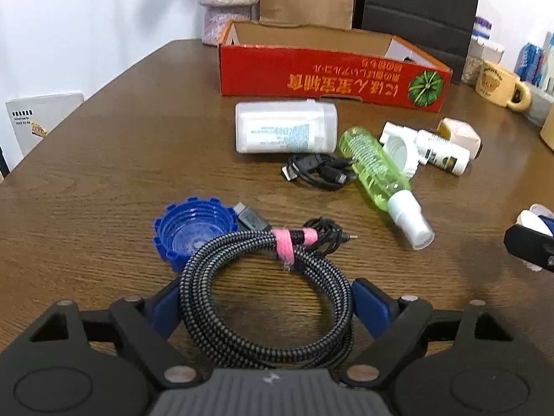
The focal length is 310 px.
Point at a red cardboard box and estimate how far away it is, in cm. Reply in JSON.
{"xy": [264, 60], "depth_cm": 35.5}
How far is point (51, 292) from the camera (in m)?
0.16
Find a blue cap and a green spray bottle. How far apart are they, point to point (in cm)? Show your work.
Blue cap: pixel (191, 222), depth ≈ 19.4 cm
Green spray bottle: pixel (386, 186), depth ≈ 22.5 cm
Offset in the image plane ≈ 14.0 cm
Depth offset = 22.5 − 19.4 = 3.1 cm
Straight-line distance = √(offset in the image plane² + depth offset²) = √(14.0² + 3.1²) = 14.3 cm
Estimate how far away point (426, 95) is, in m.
0.40
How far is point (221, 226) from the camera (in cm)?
19.2
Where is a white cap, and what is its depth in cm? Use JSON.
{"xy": [405, 211], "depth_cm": 20.7}
